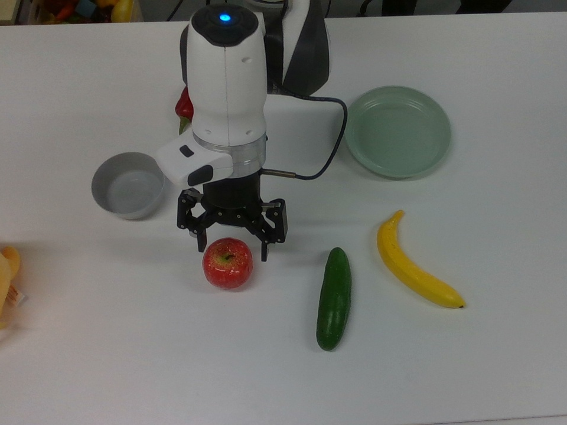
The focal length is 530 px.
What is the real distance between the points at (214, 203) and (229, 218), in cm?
5.2
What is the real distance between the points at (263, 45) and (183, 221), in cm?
28.5
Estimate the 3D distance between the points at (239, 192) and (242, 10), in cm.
21.2
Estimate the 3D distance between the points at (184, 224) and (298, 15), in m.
0.315
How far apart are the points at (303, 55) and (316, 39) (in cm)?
2.5
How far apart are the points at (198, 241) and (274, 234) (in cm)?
11.2
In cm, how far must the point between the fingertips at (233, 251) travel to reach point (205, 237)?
4.5
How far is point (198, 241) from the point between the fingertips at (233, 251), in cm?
5.4
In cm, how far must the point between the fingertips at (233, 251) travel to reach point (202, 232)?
5.5
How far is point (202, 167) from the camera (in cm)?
59.3
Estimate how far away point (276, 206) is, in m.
0.697
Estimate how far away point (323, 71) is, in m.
0.644
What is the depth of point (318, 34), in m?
0.620
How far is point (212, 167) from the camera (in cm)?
60.1
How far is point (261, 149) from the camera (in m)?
0.628
